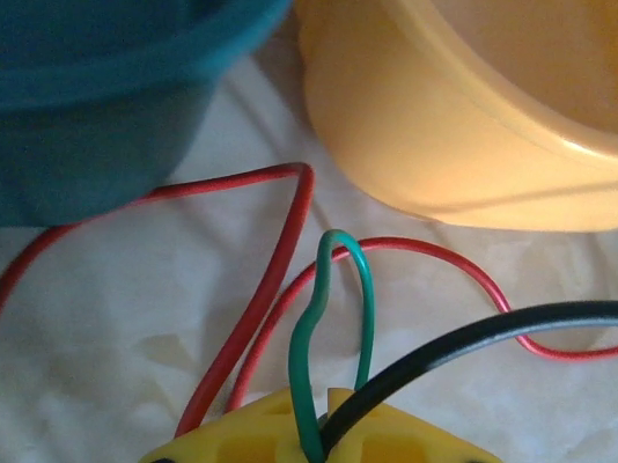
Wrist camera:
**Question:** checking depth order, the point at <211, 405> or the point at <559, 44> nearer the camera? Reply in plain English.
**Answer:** The point at <211, 405> is closest.

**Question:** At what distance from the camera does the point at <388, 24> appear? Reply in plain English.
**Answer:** About 88 mm from the camera.

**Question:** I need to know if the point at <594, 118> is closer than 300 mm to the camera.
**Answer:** Yes.

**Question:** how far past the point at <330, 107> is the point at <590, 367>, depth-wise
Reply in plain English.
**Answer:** About 30 mm.

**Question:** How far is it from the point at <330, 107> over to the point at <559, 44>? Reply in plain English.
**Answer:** Estimated: 142 mm.

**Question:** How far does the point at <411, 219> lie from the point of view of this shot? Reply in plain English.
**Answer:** Approximately 144 mm.

